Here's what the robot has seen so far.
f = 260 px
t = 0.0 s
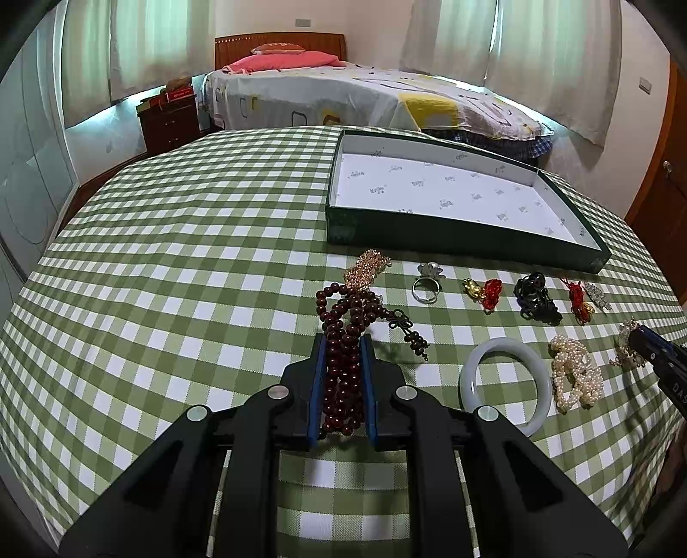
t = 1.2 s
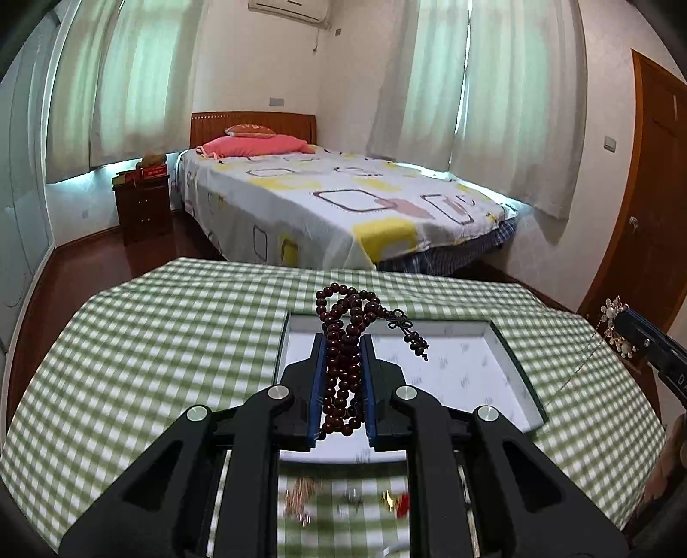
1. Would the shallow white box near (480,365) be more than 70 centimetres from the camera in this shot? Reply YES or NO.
NO
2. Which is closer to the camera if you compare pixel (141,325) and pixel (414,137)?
pixel (141,325)
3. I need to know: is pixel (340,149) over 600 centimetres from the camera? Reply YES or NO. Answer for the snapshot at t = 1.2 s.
NO
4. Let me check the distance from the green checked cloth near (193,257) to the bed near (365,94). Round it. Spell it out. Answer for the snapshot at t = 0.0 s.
fifty-six centimetres
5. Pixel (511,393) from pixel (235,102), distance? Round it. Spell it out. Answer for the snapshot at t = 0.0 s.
one hundred fifty-eight centimetres
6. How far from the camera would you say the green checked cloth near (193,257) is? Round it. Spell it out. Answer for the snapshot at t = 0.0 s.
nineteen centimetres
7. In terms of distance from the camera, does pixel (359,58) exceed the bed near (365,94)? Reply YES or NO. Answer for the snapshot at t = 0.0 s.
YES
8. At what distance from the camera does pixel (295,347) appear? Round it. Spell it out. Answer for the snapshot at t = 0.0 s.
fifteen centimetres
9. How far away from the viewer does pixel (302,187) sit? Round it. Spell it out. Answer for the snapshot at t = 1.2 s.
eighty-six centimetres
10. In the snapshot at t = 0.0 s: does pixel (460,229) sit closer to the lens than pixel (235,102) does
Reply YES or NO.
YES
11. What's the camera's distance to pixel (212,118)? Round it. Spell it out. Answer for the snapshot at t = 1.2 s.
one hundred eighty-two centimetres
